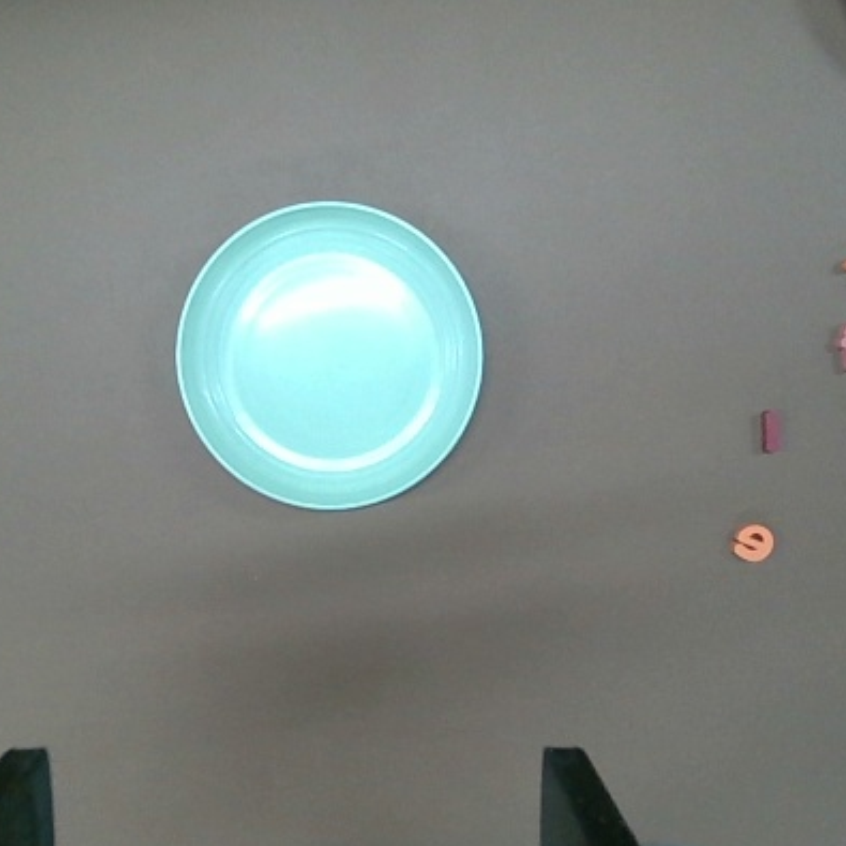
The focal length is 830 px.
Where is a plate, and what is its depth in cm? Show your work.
Pixel: (328, 326)
Edges: (328, 202), (328, 508)
Apparent span = 508 - 202 = 306 px
Actual span ≈ 19.7 cm
Depth = focal length * actual span / apparent span = 830 * 19.7 / 306 = 53.4 cm
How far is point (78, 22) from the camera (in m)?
0.540
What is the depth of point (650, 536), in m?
0.569
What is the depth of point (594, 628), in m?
0.576
